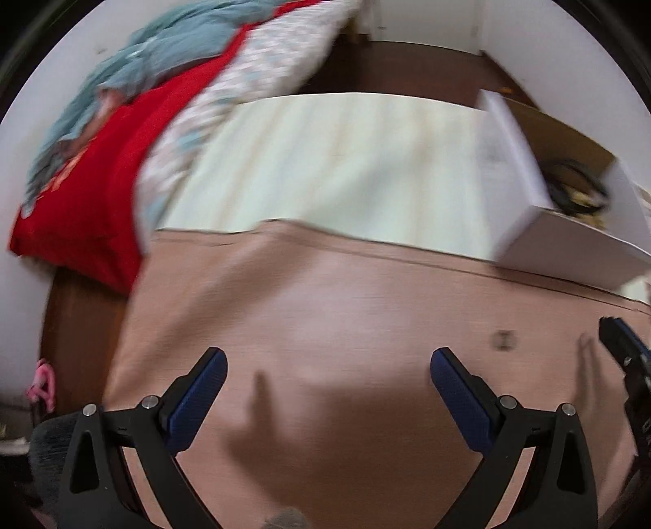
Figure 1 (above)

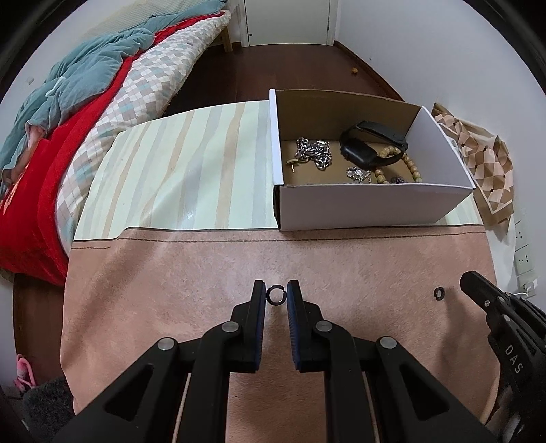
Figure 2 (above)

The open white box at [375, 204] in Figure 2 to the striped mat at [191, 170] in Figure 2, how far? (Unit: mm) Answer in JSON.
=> {"answer_mm": 181}
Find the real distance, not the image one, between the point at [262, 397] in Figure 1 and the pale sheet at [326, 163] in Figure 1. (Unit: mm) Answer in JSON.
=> {"answer_mm": 188}
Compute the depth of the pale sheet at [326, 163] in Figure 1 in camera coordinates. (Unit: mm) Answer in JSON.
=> {"answer_mm": 201}
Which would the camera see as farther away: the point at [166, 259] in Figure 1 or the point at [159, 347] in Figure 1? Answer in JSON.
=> {"answer": "point at [166, 259] in Figure 1"}
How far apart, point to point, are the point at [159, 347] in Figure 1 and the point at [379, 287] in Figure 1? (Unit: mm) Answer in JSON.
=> {"answer_mm": 165}
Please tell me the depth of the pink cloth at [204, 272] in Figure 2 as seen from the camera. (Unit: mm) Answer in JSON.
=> {"answer_mm": 173}
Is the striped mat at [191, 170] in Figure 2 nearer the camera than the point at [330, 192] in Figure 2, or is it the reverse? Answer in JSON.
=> {"answer": "point at [330, 192] in Figure 2"}
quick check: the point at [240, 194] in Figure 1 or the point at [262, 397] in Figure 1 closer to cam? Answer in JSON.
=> {"answer": "point at [262, 397] in Figure 1"}
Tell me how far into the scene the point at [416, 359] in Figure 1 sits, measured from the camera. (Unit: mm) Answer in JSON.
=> {"answer_mm": 136}
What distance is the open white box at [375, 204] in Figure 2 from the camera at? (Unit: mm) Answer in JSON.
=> {"answer_mm": 144}
